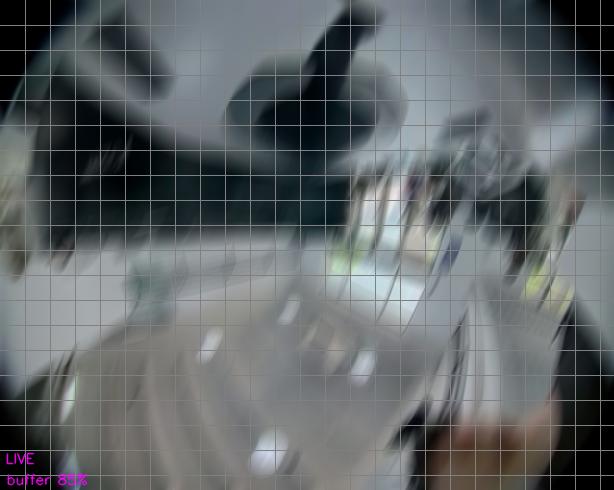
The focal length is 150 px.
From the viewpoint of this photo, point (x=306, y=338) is 4.1 meters away.
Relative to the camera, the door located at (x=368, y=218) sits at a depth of 4.4 meters.
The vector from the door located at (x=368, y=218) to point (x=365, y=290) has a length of 2.4 meters.
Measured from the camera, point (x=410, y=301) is 3.6 meters away.
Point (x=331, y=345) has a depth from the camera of 3.5 meters.
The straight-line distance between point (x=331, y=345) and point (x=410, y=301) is 2.6 meters.
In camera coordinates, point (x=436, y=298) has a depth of 2.9 meters.
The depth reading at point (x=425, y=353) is 2.9 meters.
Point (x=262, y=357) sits 4.0 meters from the camera.
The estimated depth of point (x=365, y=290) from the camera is 4.8 meters.
